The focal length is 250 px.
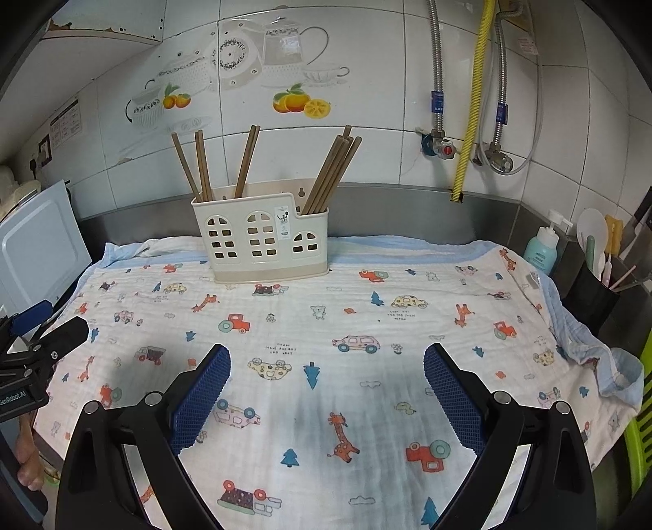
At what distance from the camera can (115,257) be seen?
0.454m

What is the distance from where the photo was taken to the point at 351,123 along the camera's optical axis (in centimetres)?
38.3

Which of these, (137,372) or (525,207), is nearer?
(137,372)

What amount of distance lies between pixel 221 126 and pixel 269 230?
0.244 metres

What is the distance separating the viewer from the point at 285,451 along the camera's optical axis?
0.191m

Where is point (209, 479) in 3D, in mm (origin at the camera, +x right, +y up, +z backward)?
(-108, -188, -159)

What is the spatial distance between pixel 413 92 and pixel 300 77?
201 millimetres

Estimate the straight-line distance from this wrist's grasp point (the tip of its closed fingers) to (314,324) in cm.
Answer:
19.5

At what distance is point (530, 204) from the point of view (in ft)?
1.361

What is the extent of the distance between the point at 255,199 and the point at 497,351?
381mm

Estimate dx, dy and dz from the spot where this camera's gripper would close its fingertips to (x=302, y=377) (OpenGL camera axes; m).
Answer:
(-0.025, -0.072, -0.129)

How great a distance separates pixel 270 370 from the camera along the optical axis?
26.5cm

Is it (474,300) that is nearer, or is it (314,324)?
(314,324)

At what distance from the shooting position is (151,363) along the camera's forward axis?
259mm

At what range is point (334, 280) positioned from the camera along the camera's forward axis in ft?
1.301

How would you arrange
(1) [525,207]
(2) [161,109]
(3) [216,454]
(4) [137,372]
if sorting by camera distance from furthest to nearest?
(1) [525,207]
(2) [161,109]
(4) [137,372]
(3) [216,454]

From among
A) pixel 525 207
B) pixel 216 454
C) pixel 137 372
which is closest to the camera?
pixel 216 454

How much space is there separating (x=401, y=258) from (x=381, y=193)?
0.409ft

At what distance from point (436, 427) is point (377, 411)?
0.065 meters

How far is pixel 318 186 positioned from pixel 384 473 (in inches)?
12.50

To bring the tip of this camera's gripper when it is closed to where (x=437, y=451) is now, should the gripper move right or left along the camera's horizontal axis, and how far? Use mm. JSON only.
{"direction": "right", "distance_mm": 107}

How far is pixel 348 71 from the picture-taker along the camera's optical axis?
0.322m

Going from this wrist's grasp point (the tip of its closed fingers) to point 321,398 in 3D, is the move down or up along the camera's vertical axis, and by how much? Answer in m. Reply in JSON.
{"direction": "down", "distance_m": 0.088}

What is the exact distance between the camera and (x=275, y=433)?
0.206 meters

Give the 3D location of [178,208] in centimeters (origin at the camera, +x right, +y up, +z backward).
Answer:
(-30.3, 14.2, -44.1)

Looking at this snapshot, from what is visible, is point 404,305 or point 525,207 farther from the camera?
point 525,207

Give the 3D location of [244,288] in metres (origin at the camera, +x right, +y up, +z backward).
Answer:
(-0.128, -0.018, -0.382)
